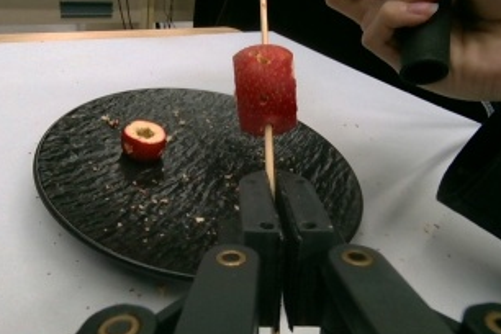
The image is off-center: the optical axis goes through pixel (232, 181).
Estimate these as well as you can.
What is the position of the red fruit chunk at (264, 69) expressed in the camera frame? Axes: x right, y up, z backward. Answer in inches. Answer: (0.4, 1.3, -4.1)
